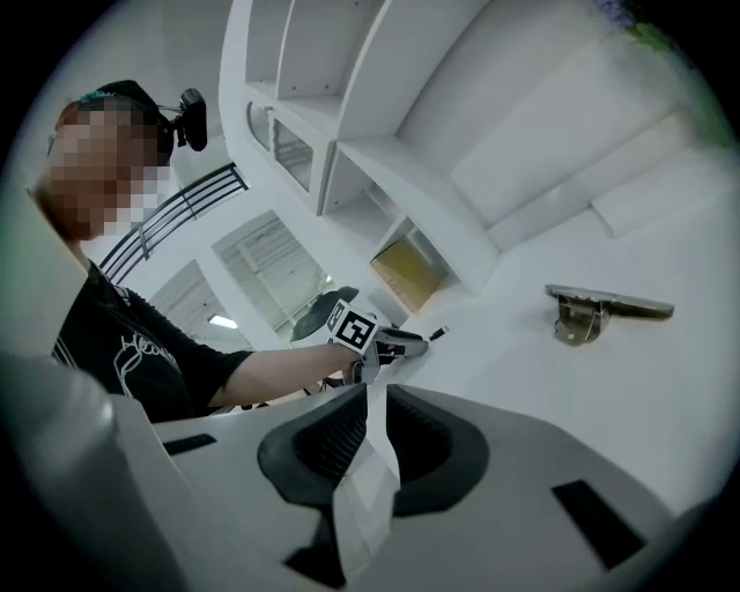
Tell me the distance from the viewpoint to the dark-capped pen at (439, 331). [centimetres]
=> 37.1 centimetres.
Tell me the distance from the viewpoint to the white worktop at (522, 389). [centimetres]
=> 14.1 centimetres.
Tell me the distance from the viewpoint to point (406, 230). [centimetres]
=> 58.9 centimetres.
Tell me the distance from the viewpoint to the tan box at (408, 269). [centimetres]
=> 60.8 centimetres.
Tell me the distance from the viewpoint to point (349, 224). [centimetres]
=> 63.2 centimetres.
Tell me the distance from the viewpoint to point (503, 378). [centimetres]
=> 17.1 centimetres.
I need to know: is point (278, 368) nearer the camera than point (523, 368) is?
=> Nope.
